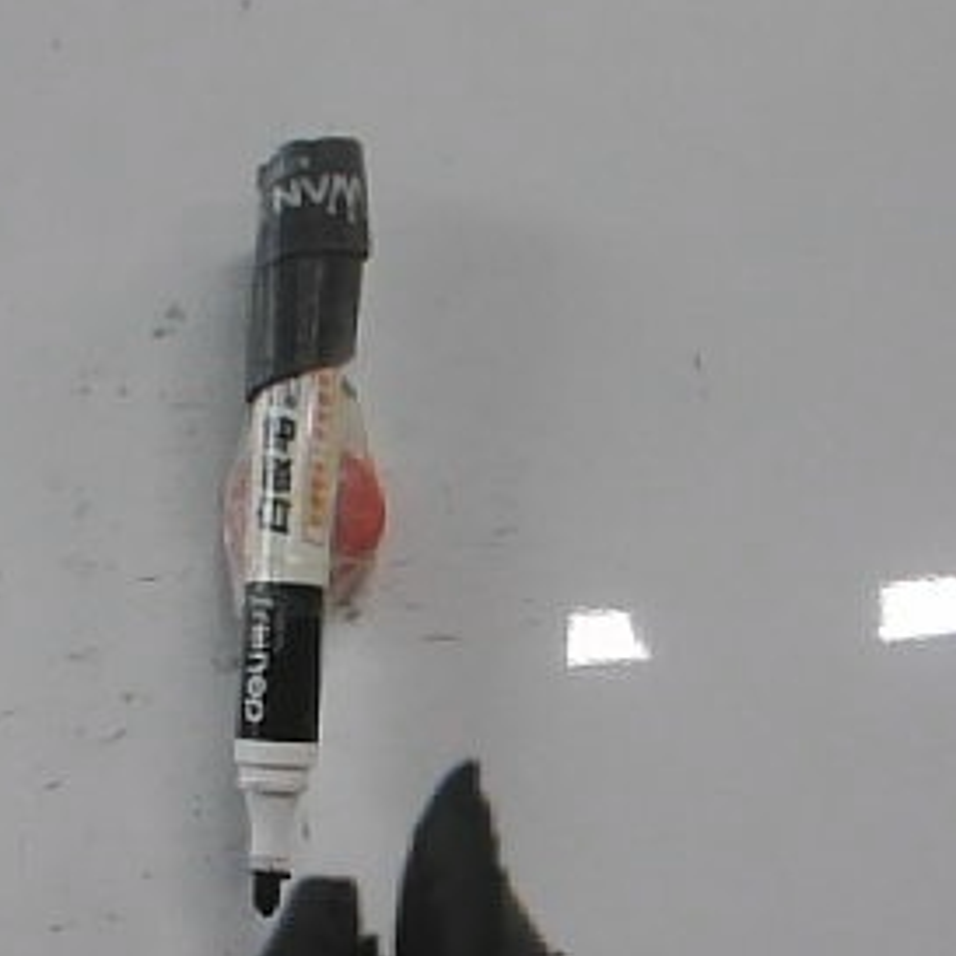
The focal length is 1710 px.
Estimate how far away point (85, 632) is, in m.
0.330
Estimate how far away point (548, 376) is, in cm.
33.2
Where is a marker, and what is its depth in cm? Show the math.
Position in the image: (316, 176)
Edges: (277, 902), (315, 140)
Apparent size = √((315 − 277)² + (902 − 140)²) = 763 px
Actual size ≈ 13.6 cm
Distance = focal length × actual size ÷ apparent size = 1710 × 13.6 ÷ 763 = 30.5 cm
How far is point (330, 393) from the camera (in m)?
0.307
